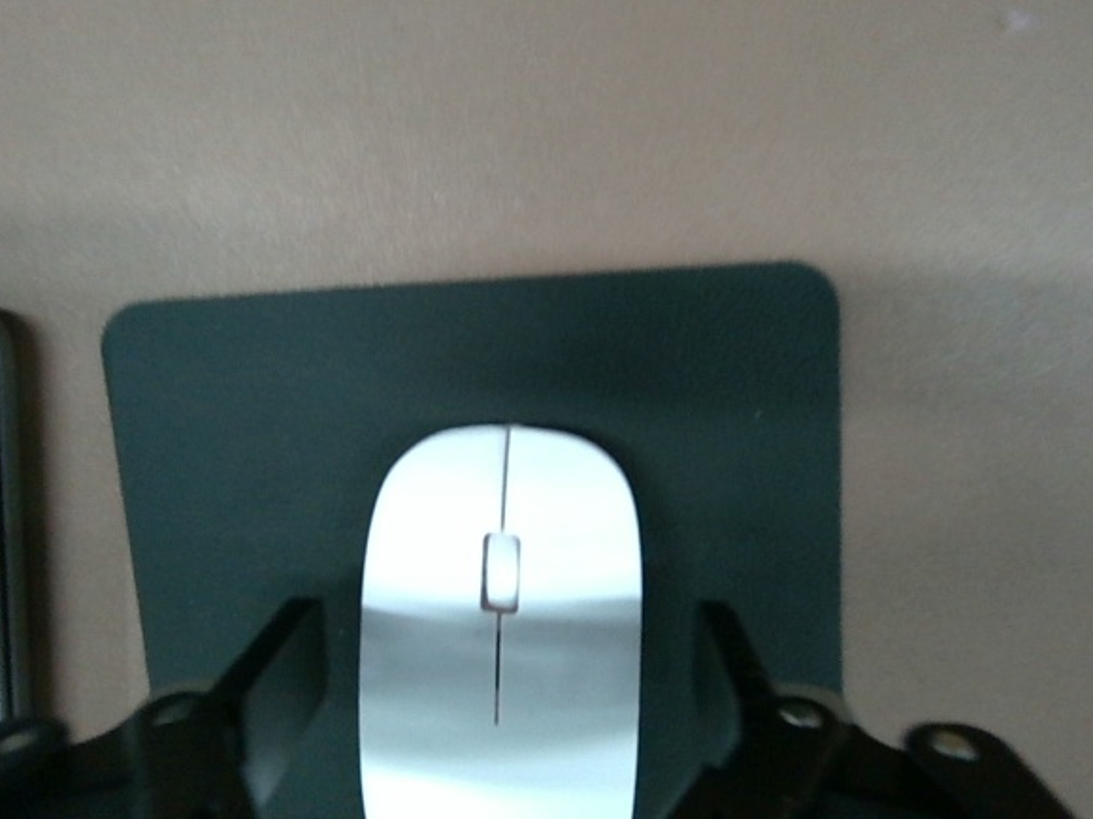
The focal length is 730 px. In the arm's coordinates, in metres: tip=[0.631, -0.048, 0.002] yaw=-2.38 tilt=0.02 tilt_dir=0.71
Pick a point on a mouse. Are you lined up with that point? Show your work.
Mouse: pixel (498, 622)
Going straight down, the gripper lands at: (508, 651)
Offset right in the image ≈ 0.000 m
Offset up in the image ≈ 0.014 m
Image right, in the arm's axes = (cos(yaw), sin(yaw)) = (cos(-2.38), sin(-2.38)) = (-0.724, -0.690)
Image up, in the arm's axes = (-sin(yaw), cos(yaw)) = (0.690, -0.724)
Move = offset right × image right + offset up × image up = 0.000 × (-0.724, -0.690) + 0.014 × (0.690, -0.724) = (0.010, -0.010) m
Target = tip + move = (0.631, -0.048) + (0.010, -0.010) = (0.641, -0.058) m
Length of the move = √(0.010² + (-0.010)²) = 0.014 m
Lined up (within 0.02 m)? 0.014 < 0.02, so yes
